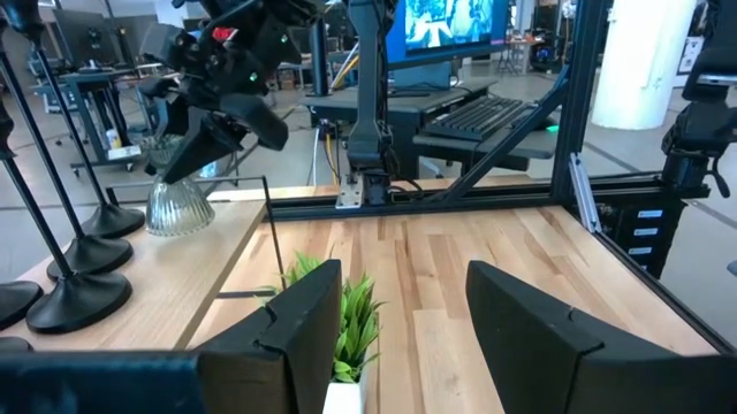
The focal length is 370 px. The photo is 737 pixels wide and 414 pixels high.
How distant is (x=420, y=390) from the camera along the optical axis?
367 millimetres

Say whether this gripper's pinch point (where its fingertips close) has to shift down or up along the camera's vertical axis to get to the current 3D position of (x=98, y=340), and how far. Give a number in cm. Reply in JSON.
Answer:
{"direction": "down", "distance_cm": 7.3}

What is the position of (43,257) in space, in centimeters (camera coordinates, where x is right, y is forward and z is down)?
(-206.3, 231.6, 29.3)

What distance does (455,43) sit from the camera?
1.094 metres

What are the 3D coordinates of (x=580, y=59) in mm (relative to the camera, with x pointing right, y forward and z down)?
(341, 603, -247)

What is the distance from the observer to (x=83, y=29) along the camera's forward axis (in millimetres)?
3261

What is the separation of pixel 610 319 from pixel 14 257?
3.186 meters

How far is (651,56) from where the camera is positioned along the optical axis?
130.72 inches

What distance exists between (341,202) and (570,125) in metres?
0.436

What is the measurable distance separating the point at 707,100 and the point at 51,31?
4.402 m

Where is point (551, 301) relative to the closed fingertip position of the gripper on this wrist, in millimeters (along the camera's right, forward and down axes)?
(27, -32, 0)

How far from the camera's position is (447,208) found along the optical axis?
71.8 cm

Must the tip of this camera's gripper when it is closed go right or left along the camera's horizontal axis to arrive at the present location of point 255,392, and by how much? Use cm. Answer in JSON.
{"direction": "left", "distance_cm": 2.5}

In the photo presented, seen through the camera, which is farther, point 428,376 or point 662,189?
point 662,189

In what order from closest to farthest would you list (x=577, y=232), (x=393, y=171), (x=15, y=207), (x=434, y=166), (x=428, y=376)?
(x=428, y=376) < (x=577, y=232) < (x=393, y=171) < (x=434, y=166) < (x=15, y=207)

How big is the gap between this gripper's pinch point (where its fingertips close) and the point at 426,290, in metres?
0.416

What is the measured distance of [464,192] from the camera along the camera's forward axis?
0.718m

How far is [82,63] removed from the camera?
10.862ft

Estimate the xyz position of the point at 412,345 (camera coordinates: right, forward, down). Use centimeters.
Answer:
(4.7, 42.3, 15.4)

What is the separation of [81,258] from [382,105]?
20.13 inches

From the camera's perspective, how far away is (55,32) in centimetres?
316.8

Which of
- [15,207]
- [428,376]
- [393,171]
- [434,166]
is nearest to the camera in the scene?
[428,376]

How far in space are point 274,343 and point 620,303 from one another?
1.718 feet

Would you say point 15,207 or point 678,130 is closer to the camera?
point 678,130

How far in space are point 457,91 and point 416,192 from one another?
0.581 meters

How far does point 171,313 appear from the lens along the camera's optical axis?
0.283 m

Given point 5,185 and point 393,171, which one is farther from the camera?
point 5,185
